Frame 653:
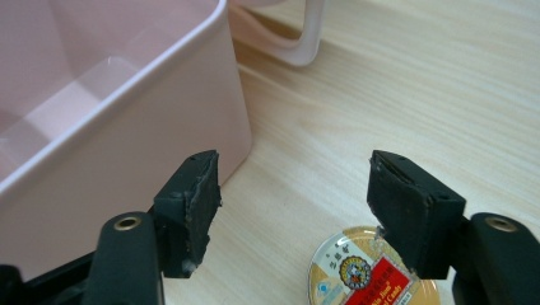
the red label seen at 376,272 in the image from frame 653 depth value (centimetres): 15.5
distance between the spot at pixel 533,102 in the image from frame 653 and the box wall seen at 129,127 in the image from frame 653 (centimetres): 30.1
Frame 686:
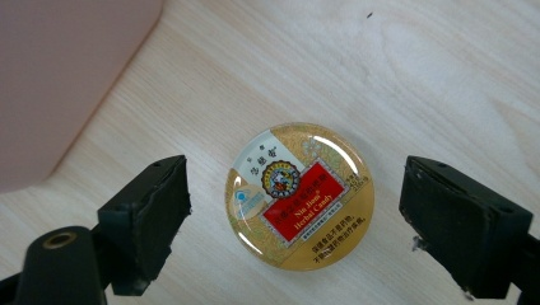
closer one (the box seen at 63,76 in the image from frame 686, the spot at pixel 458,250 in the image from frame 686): spot at pixel 458,250 in the image from frame 686
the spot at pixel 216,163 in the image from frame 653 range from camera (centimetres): 9.3
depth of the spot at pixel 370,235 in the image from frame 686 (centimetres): 14.8
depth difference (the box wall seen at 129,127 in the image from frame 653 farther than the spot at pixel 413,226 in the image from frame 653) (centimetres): 3.5
